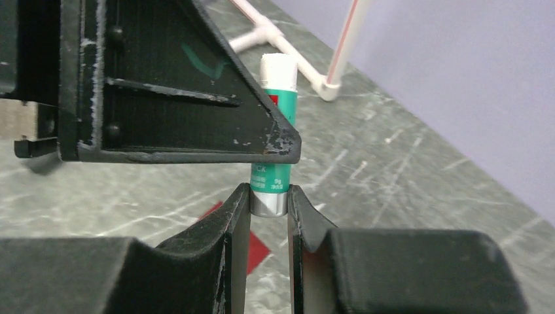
Distance from camera to the point at (72, 14): does it exceed 0.05 meters? Yes or no?
yes
Distance from camera to the point at (406, 162): does it exceed 0.2 meters? Yes or no?
yes
Distance from camera to the point at (523, 33): does it exceed 0.6 meters? Yes or no?
no
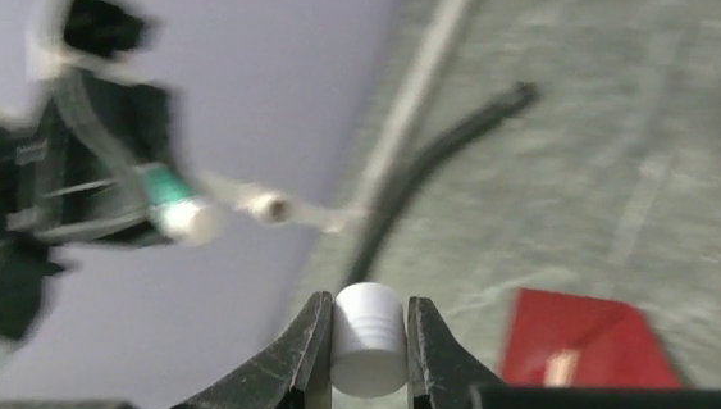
Distance from camera to the point at (608, 298): does it exceed 0.84 meters? Yes or no?
no
Distance from camera to the point at (346, 45): does it exceed 1 meter? Yes or no?
no
Distance from camera to the point at (526, 321): does it exceed 0.4 meters? Yes or no?
yes
